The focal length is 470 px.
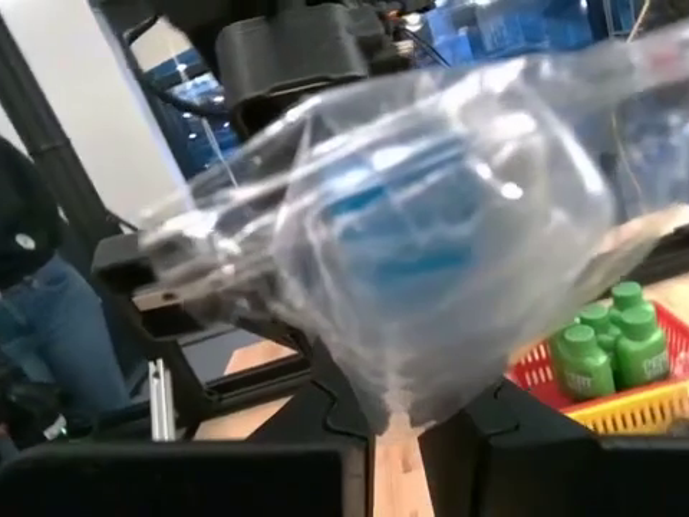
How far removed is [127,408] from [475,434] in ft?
2.556

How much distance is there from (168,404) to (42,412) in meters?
0.220

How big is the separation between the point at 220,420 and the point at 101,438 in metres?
0.197

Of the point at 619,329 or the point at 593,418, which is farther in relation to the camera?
the point at 619,329

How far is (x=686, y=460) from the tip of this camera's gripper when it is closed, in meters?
0.075

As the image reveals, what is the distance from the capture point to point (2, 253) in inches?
50.56

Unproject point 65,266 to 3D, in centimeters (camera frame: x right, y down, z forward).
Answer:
(-83.2, 2.4, 139.5)

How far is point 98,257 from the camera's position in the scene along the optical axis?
18.4 cm

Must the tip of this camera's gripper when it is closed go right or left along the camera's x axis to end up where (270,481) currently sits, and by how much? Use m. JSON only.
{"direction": "left", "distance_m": 0.019}

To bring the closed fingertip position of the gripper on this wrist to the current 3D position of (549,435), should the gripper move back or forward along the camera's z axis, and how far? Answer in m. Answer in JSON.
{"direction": "back", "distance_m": 0.051}

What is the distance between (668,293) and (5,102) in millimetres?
765

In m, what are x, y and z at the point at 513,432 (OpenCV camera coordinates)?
(0.021, 0.022, 0.058)

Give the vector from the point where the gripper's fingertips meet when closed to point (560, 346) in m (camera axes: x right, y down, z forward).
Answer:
(0.166, 0.054, 0.272)

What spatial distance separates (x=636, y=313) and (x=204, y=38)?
14.25 inches

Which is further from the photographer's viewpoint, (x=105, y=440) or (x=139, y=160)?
(x=139, y=160)

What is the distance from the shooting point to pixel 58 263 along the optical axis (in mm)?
1386

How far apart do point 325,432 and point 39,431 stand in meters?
0.773

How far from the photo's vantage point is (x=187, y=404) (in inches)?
24.94

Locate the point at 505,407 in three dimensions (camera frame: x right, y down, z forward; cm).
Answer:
(2.3, 2.1, 6.5)

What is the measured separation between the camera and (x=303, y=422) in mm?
61

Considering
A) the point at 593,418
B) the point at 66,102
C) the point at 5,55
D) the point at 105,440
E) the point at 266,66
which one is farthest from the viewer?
the point at 66,102

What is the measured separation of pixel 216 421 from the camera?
0.627m

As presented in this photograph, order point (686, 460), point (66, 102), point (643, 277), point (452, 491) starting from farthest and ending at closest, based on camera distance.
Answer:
point (66, 102), point (643, 277), point (452, 491), point (686, 460)

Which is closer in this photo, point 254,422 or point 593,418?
point 593,418

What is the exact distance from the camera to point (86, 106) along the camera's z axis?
3.122 meters

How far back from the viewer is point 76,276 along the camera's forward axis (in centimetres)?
141.1

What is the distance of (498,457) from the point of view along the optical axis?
54 mm
